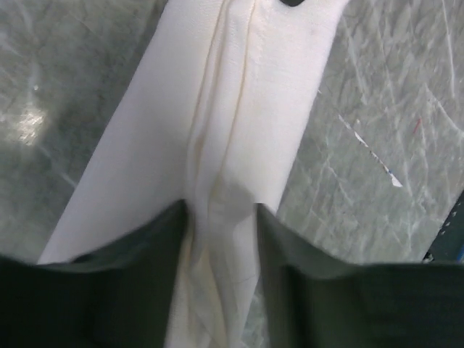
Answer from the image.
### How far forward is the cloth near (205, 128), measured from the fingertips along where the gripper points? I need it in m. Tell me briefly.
The gripper's remaining advance to be level with the cloth near (205, 128) is 0.030 metres.

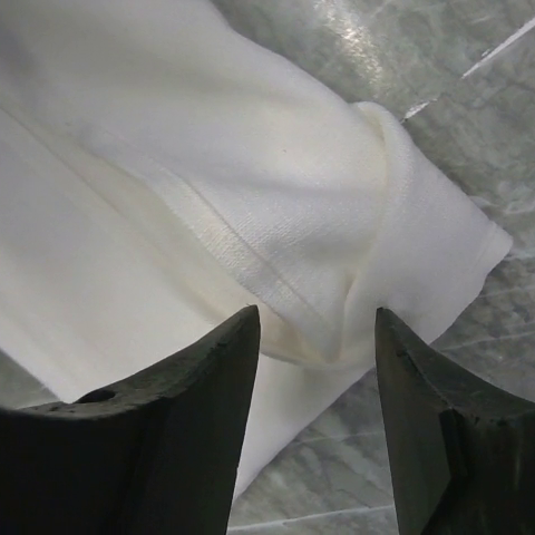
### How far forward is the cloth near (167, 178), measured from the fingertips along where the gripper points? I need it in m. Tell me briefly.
The gripper's remaining advance to be level with the cloth near (167, 178) is 0.042 metres.

